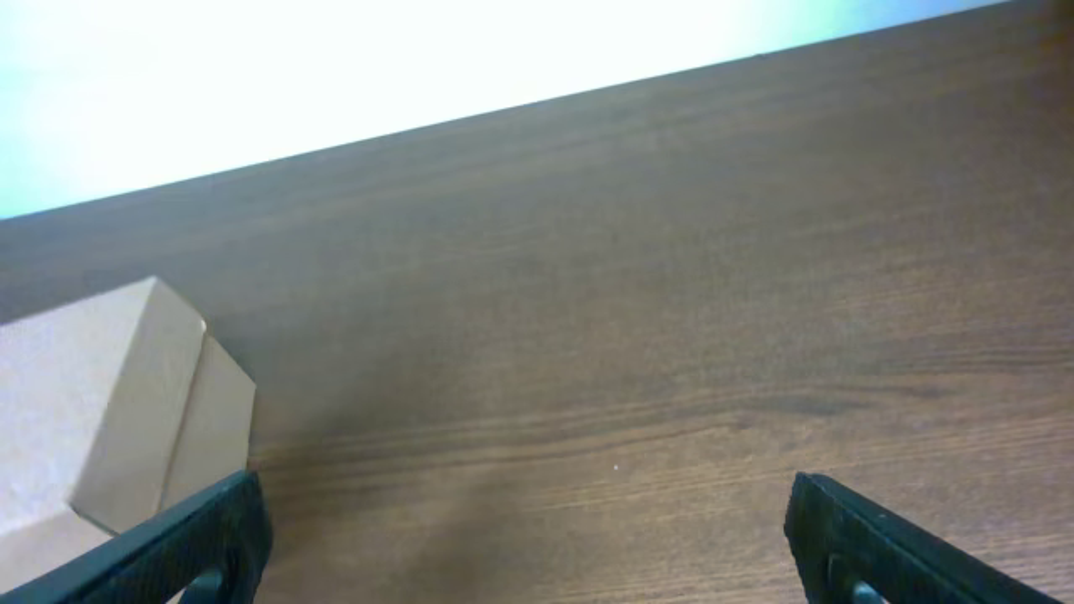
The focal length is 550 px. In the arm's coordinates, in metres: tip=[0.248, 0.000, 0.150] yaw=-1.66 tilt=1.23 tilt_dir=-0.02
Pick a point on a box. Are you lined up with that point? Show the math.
Box: pixel (125, 388)
Where the gripper would land if lowered vertically: below the picture
Offset right in the picture ~ -0.195 m
Offset up in the picture ~ 0.097 m
Picture right, in the arm's axes = (cos(yaw), sin(yaw)) = (cos(-1.66), sin(-1.66)) = (-0.089, -0.996)
Picture up, in the arm's axes = (-sin(yaw), cos(yaw)) = (0.996, -0.089)
Move = offset right * picture right + offset up * picture up = -0.195 * (-0.089, -0.996) + 0.097 * (0.996, -0.089) = (0.114, 0.186) m
Goal = tip + move = (0.248, 0.000) + (0.114, 0.186) = (0.362, 0.186) m
Distance to move = sqrt(0.114**2 + 0.186**2) = 0.218 m
Lined up (within 0.02 m)? 0.218 >= 0.02, so no
